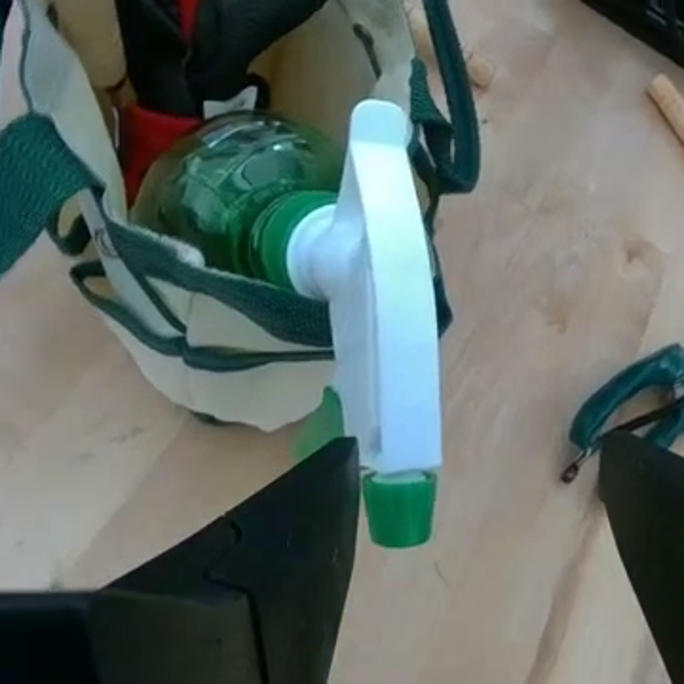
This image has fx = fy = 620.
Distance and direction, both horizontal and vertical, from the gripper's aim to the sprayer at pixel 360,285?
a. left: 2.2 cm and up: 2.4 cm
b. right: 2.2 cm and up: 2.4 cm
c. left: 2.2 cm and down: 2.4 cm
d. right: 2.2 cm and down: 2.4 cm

a

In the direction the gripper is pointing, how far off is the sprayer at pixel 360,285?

2.6 cm

